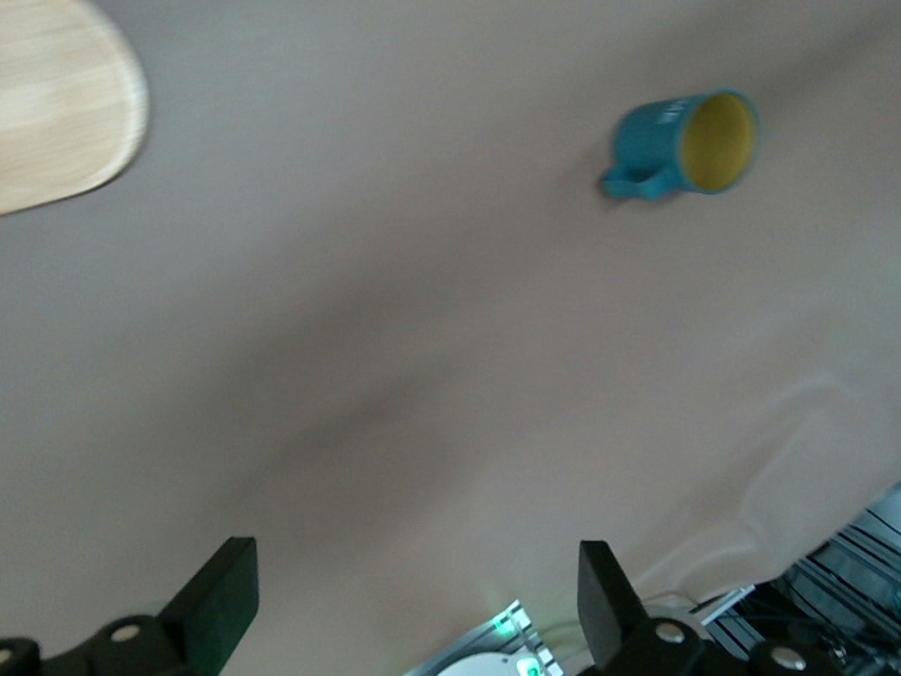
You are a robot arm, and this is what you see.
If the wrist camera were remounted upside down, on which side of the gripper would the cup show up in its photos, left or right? Left.
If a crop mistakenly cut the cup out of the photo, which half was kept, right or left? Left.
